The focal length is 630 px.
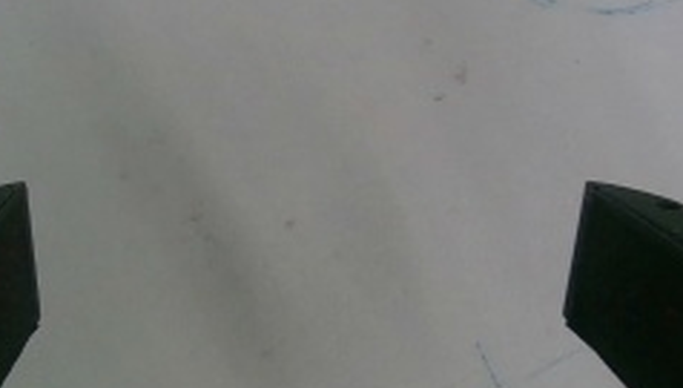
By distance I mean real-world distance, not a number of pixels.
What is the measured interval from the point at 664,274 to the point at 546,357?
0.320 ft

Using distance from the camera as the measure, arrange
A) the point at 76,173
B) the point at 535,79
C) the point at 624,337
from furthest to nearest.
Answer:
the point at 535,79, the point at 76,173, the point at 624,337

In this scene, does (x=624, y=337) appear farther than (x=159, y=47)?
No

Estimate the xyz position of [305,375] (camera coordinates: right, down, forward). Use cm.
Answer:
(-1.0, 4.7, 16.4)

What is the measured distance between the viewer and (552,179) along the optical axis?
171mm

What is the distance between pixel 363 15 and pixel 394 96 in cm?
2.2

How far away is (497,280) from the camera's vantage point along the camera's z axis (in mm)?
171

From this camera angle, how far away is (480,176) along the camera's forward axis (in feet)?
0.55

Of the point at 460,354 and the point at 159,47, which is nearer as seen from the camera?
the point at 159,47

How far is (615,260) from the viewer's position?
0.307ft

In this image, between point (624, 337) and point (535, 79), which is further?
point (535, 79)

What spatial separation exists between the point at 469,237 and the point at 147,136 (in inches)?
3.39

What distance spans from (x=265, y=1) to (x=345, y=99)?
0.103 feet

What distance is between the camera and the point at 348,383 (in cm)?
16.6

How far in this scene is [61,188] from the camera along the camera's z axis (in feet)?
0.48

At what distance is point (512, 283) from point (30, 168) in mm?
127

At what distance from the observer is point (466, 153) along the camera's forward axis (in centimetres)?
16.6

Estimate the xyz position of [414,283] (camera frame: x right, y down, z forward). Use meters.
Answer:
(0.018, 0.023, 0.167)

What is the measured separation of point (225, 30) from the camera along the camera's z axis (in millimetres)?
151

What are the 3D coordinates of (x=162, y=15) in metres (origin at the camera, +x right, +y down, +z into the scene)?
(-0.044, -0.044, 0.148)

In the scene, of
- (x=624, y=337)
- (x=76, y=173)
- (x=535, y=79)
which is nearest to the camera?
(x=624, y=337)

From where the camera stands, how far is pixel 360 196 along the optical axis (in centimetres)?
16.2

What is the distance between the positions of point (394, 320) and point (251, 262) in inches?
1.58
